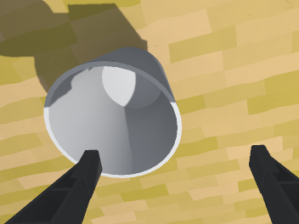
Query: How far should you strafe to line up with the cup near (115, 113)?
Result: Left by 5.7 centimetres.
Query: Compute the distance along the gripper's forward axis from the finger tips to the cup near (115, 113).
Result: 12.5 centimetres.
